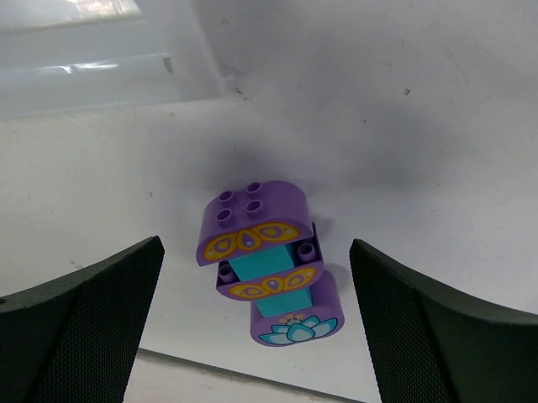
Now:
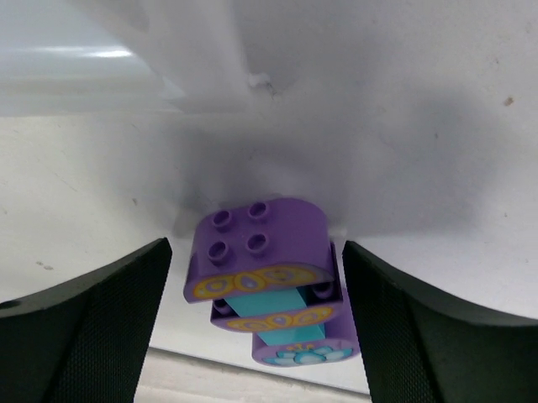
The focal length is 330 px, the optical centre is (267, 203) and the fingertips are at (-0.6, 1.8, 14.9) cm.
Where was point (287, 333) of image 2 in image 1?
[279, 300]
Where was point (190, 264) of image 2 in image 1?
[201, 232]
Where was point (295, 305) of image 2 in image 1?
[285, 265]
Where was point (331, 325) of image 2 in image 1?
[316, 290]
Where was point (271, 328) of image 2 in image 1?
[266, 294]
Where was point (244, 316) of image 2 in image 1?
[244, 280]
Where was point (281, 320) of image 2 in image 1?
[274, 284]
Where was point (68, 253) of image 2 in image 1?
[96, 250]
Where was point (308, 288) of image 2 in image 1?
[295, 248]
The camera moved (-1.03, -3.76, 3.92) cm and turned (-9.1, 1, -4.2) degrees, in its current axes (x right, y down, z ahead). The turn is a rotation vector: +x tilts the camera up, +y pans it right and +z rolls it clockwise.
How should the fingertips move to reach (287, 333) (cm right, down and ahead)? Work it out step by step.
Same point in image 1: (279, 300)
Lens distortion: small
Corrected for the turn = (279, 300) rotated by (9.1, -1, 4.2) degrees = (268, 246)
Shift in y = 246 - 333 = -87 px
Pixels from centre = 246 - 203 = 43 px
Depth = (focal length · move down - pixels from centre · move ahead) / shift = (330 · (-3.76) - 43 · 3.92) / (-87) = (-1240.8 - 168.56) / (-87) = -1409.36 / (-87) = 16.2 cm
Right of the camera = (x - centre x) · depth / focal length = (287 - 267) · 16.2 / 330 = 1.0 cm
Down from the camera = (y - centre y) · depth / focal length = (333 - 203) · 16.2 / 330 = 6.4 cm
From the fingertips = (right, down, depth) - fingertips = (1.0, 6.4, 16.2) - (-0.6, 1.8, 14.9) = (1.6, 4.6, 1.3) cm
Would closing now pinch that exact spot? no
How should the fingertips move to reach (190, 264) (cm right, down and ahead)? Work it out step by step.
Same point in image 1: (201, 232)
Lens distortion: small
Corrected for the turn = (201, 232) rotated by (9.1, -1, 4.2) degrees = (195, 174)
Shift in y = 174 - 264 = -90 px
Pixels from centre = 174 - 203 = -29 px
Depth = (focal length · move down - pixels from centre · move ahead) / shift = (330 · (-3.76) - (-29) · 3.92) / (-90) = (-1240.8 - (-113.68)) / (-90) = -1127.12 / (-90) = 12.5 cm
Right of the camera = (x - centre x) · depth / focal length = (190 - 267) · 12.5 / 330 = -2.9 cm
Down from the camera = (y - centre y) · depth / focal length = (264 - 203) · 12.5 / 330 = 2.3 cm
From the fingertips = (right, down, depth) - fingertips = (-2.9, 2.3, 12.5) - (-0.6, 1.8, 14.9) = (-2.3, 0.5, -2.4) cm
Would closing now pinch that exact spot? maybe
